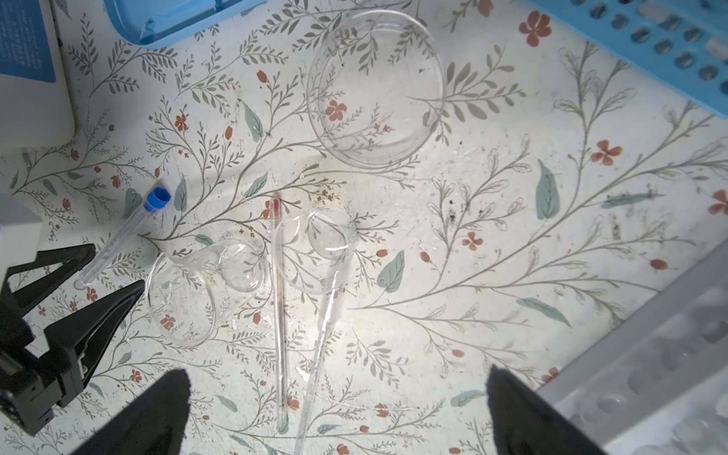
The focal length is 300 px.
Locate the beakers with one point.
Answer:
(180,297)

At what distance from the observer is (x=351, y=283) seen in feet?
0.79

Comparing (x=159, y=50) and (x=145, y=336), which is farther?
(x=145, y=336)

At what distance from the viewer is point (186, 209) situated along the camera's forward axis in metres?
0.26

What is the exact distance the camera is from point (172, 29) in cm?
21.9

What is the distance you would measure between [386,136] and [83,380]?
27.8 centimetres

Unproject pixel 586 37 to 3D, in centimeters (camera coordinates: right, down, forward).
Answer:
(11.9, -9.6, 17.1)

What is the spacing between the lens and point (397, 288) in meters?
0.23

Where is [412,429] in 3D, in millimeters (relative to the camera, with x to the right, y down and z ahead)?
(37, 152, 256)

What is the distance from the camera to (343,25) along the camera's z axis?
7.93 inches

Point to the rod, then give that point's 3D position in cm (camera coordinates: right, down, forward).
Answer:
[280, 314], at (-7.3, 6.9, 25.8)

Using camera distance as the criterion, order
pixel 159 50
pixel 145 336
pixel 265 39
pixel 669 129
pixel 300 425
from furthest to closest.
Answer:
1. pixel 145 336
2. pixel 300 425
3. pixel 159 50
4. pixel 265 39
5. pixel 669 129

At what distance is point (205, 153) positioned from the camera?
245mm

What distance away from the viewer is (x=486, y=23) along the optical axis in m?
0.18

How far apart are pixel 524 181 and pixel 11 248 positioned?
11.54 inches

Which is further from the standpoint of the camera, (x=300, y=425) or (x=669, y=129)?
(x=300, y=425)

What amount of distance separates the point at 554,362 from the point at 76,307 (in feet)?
1.51

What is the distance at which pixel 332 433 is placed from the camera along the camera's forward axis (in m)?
0.28

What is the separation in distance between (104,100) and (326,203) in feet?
0.75
